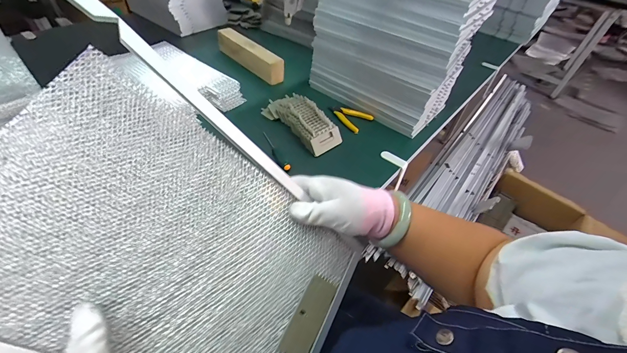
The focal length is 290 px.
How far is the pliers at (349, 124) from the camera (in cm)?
75.5
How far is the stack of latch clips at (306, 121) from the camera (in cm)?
69.3
